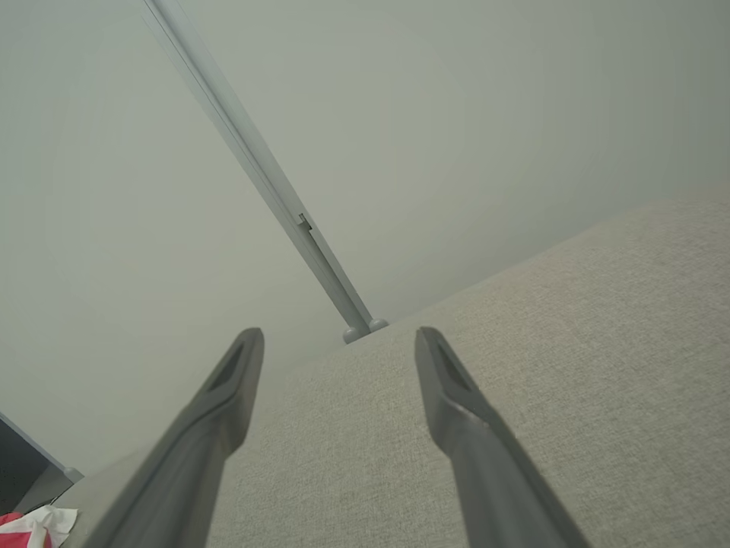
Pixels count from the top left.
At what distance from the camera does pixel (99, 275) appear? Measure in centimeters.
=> Its depth is about 76.9 centimeters.
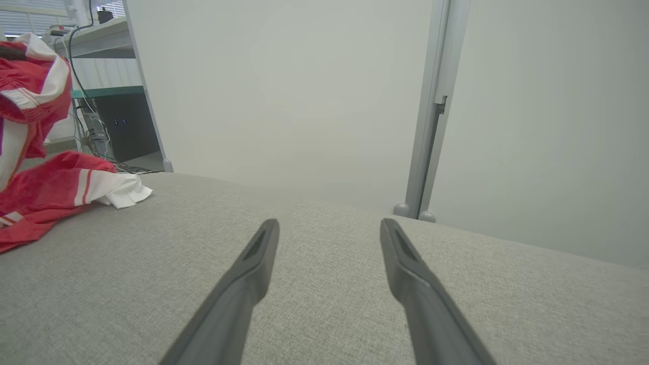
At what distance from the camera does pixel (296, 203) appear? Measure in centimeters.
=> Its depth is about 37.7 centimeters.
